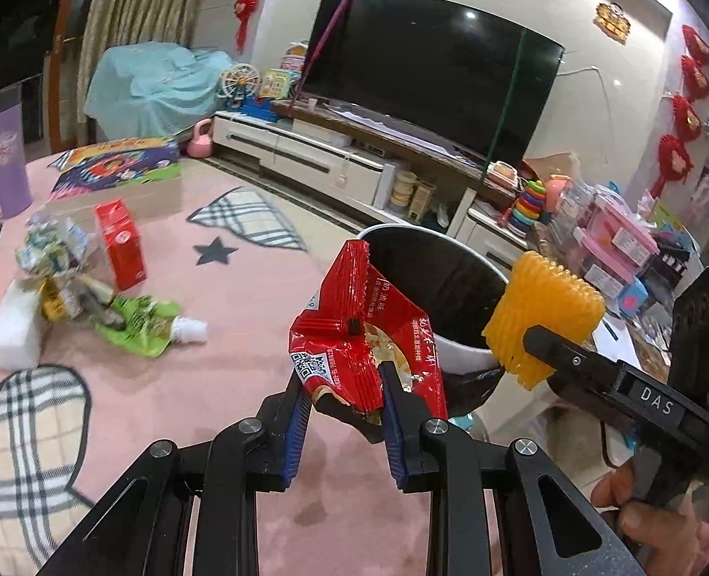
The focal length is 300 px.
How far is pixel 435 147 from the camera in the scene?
4.001 feet

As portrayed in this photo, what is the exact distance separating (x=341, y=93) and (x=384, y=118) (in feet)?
0.90

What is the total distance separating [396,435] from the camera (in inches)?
3.06

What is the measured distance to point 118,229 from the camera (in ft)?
0.62

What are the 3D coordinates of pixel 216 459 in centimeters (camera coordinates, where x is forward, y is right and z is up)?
(6.1, -3.4, -4.3)

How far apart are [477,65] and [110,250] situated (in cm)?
139.6

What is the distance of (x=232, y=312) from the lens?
22.4cm

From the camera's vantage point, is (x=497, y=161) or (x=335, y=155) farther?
(x=335, y=155)

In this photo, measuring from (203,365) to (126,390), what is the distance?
5.9 centimetres

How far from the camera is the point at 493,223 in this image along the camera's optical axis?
110.8 cm

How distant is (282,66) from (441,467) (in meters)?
2.07

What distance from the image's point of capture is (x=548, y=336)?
14.7cm

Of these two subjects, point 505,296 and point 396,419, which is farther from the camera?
point 505,296

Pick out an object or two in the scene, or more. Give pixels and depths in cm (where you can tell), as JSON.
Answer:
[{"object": "pink table", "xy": [220, 315], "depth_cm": 21.8}, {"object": "green pouch", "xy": [141, 322], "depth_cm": 16.8}, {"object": "crumpled red snack wrapper", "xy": [357, 334], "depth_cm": 12.0}, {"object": "purple bottle", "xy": [7, 149]}, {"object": "picture box", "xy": [121, 167], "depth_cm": 27.0}, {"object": "white block", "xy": [10, 325]}]

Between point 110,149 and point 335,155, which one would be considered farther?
point 335,155

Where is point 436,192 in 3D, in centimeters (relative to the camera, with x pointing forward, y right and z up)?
(134.7, 39.1, 45.2)

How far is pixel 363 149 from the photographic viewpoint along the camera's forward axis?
1362 millimetres

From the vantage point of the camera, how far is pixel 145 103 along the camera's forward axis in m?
1.12
